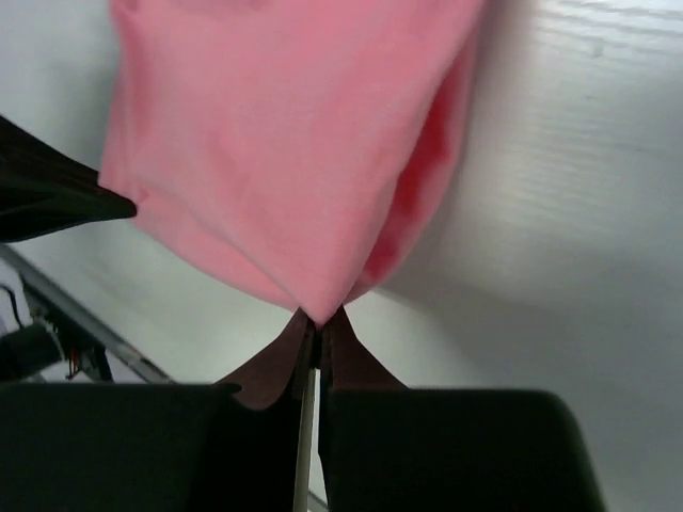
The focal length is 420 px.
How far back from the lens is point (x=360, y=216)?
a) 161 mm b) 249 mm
a
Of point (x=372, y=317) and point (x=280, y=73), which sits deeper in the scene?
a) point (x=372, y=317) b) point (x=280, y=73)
a
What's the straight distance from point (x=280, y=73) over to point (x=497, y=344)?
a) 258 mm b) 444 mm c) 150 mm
c
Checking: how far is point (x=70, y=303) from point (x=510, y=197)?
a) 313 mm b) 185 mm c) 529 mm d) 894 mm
c
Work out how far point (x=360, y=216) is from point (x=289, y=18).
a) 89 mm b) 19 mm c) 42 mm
a
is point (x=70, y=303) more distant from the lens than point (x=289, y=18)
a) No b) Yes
b
